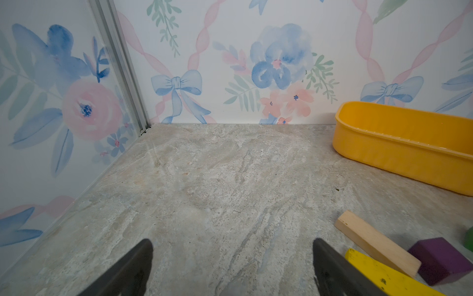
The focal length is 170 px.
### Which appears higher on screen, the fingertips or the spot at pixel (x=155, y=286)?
The fingertips are higher in the picture.

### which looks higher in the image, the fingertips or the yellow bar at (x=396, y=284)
In the image, the fingertips appear higher than the yellow bar at (x=396, y=284).

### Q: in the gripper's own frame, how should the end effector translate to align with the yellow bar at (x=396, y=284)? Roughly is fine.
Translate 0.15 m to the right and 0.09 m down.

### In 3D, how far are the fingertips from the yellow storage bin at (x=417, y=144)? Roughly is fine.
About 0.32 m from the yellow storage bin at (x=417, y=144).

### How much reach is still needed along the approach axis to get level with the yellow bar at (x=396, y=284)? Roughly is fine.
It's 0.02 m.

